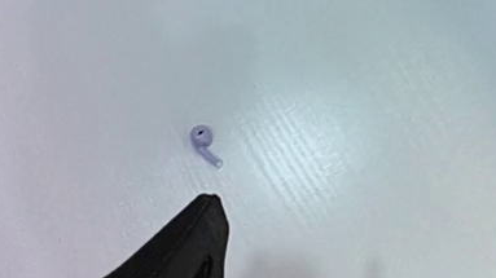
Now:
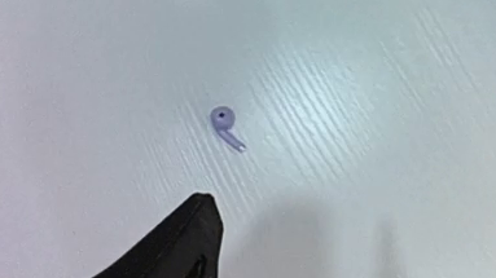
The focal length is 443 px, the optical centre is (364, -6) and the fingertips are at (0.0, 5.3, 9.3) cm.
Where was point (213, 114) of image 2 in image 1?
[193, 132]
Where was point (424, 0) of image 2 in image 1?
[389, 31]
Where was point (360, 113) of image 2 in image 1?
[332, 135]
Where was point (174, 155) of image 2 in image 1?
[157, 171]
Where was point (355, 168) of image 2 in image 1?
[326, 186]
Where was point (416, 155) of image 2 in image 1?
[384, 176]
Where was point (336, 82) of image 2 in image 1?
[308, 105]
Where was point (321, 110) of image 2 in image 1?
[294, 131]
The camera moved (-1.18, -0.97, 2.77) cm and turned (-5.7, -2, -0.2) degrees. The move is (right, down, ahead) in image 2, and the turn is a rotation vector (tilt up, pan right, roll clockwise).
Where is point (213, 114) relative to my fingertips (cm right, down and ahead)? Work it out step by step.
Match in image 1: (193, 132)
Lens distortion: too large to triangulate
Depth ≈ 27.1 cm
Right of the camera ≈ -9.8 cm
Down from the camera ≈ 7.9 cm
Offset = (right, down, depth) - fingertips = (-9.8, 7.9, 27.1) - (0.0, 5.3, 9.3) = (-9.8, 2.6, 17.8) cm
Between the fingers? no
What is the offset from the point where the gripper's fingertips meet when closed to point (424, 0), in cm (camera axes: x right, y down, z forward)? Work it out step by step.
Match in image 1: (389, 31)
Lens distortion: small
Corrected for the turn = (389, 31) rotated by (5.7, 2, 0.2) degrees = (404, -13)
Parallax in x = 404 - 424 = -20 px
Pixels from centre = 404 - 364 = 40 px
Depth = (focal length × move right - pixels from centre × move ahead) / parallax = (443 × (-1.18) - 40 × 2.77) / (-20) = (-522.74 - 110.8) / (-20) = -633.54 / (-20) = 31.7 cm
Right of the camera = (x - centre x) × depth / focal length = (424 - 364) × 31.7 / 443 = 4.3 cm
Down from the camera = (y - centre y) × depth / focal length = (0 - (-6)) × 31.7 / 443 = 0.4 cm
Offset = (right, down, depth) - fingertips = (4.3, 0.4, 31.7) - (0.0, 5.3, 9.3) = (4.3, -4.9, 22.4) cm
Between the fingers? no
